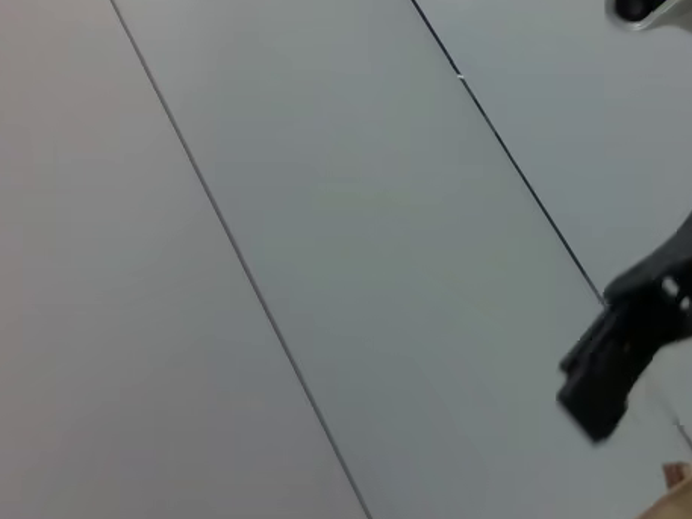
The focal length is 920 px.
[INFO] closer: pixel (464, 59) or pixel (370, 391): pixel (370, 391)
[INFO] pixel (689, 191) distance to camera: 0.815 m
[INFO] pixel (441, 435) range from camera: 0.652 m
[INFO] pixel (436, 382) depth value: 0.677 m
